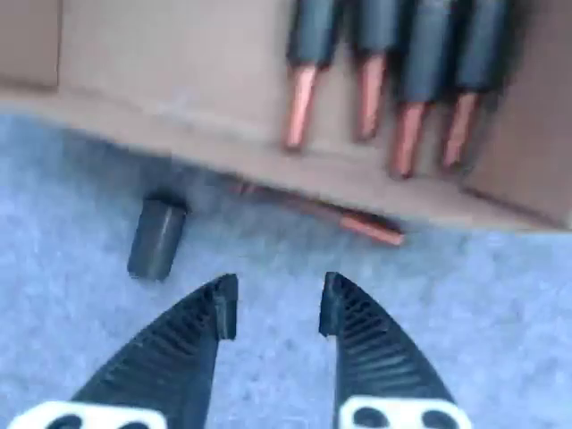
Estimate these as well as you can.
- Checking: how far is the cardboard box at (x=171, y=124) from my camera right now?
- ~160 millimetres.
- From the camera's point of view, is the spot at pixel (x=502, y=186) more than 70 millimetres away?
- Yes.
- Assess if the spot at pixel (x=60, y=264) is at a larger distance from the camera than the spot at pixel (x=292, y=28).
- Yes.
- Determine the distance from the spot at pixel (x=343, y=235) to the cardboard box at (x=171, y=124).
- ~83 millimetres.
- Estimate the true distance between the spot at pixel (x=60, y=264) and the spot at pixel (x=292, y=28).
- ~147 millimetres.
